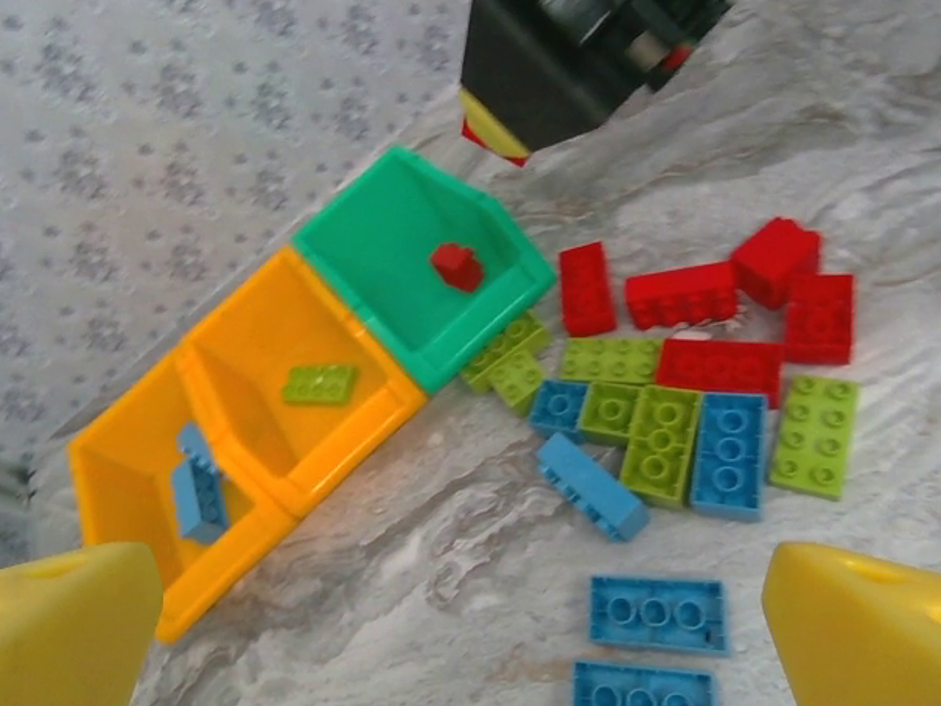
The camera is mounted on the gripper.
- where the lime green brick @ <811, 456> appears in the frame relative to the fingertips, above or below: above
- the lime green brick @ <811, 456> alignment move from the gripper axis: right: 18cm, down: 11cm
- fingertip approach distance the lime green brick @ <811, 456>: 19cm
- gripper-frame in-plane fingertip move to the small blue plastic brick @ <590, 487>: right: 7cm, down: 14cm
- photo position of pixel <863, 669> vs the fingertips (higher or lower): lower
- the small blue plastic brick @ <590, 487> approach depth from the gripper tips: 20cm
